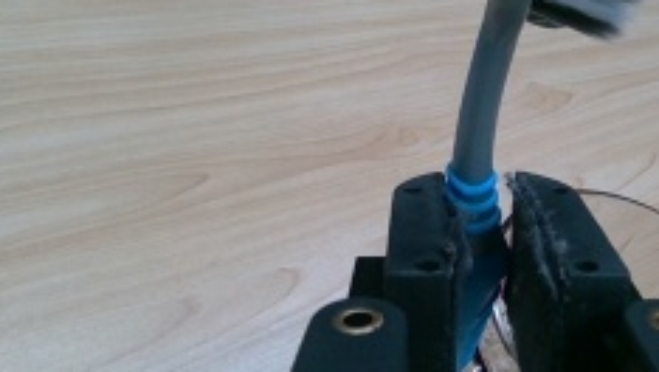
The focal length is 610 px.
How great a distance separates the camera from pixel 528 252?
88mm

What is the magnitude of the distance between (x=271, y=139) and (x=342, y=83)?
62 millimetres

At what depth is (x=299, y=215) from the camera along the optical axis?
278 mm

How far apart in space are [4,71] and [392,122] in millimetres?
189

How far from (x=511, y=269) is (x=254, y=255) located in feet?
0.566

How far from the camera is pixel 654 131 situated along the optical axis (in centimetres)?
35.8

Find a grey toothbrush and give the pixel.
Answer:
(480, 94)

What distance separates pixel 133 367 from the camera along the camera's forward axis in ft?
0.733

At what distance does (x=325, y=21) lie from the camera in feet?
1.255

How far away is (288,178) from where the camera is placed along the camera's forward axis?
0.292 m

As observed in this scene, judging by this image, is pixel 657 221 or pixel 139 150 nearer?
pixel 657 221

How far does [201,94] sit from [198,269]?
10.6cm

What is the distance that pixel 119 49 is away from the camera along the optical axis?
1.108 feet

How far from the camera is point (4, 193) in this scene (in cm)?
26.6

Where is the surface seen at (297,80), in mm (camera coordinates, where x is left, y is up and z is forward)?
(17, 58, 341)

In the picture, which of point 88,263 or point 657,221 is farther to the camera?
point 88,263

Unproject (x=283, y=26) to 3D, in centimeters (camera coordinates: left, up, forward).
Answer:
(2.6, 9.5, 37.3)

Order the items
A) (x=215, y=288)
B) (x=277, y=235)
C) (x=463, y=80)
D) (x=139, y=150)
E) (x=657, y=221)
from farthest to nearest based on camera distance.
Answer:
(x=463, y=80)
(x=139, y=150)
(x=277, y=235)
(x=215, y=288)
(x=657, y=221)
